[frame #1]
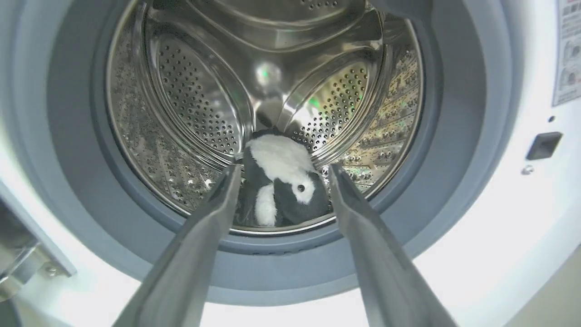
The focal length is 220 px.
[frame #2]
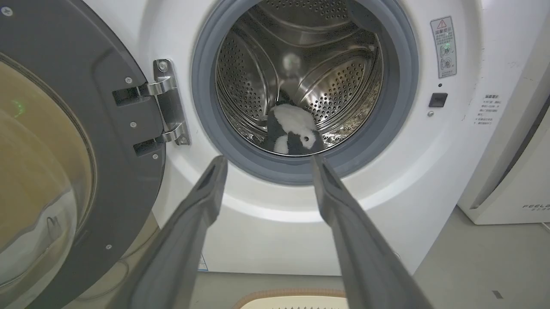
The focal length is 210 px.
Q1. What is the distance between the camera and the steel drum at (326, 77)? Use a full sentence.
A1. Seen from the camera, the steel drum at (326, 77) lies at a depth of 69.4 centimetres.

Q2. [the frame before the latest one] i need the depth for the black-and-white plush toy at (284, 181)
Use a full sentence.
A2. The estimated depth of the black-and-white plush toy at (284, 181) from the camera is 42.8 centimetres.

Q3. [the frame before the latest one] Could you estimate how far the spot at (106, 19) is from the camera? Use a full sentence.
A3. From where the picture was taken, the spot at (106, 19) is about 15.2 centimetres away.

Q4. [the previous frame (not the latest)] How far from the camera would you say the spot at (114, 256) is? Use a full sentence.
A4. The camera sees the spot at (114, 256) at a depth of 18.5 centimetres.

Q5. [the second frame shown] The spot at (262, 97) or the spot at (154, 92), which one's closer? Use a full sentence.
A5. Of the two, the spot at (154, 92) and the spot at (262, 97), the one nearest the camera is the spot at (154, 92).

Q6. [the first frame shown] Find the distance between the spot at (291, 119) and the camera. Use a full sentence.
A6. The spot at (291, 119) appears at a camera distance of 55.7 centimetres.

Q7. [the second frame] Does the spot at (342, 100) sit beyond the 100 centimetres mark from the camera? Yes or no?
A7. no

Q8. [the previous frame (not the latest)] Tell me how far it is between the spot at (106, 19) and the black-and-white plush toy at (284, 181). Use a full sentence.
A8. The actual distance between the spot at (106, 19) and the black-and-white plush toy at (284, 181) is close to 33.5 centimetres.

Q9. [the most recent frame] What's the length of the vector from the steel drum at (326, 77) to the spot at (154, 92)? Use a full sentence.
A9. The direct distance between the steel drum at (326, 77) and the spot at (154, 92) works out to 55.4 centimetres.

